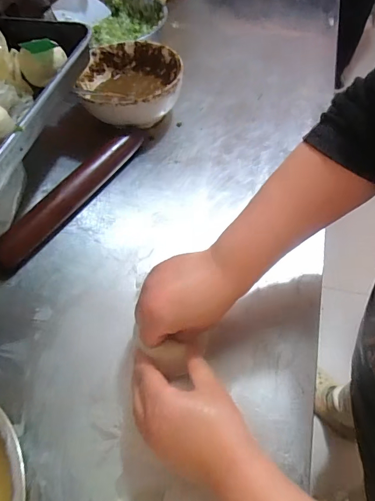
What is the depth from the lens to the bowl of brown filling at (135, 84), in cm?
63.9
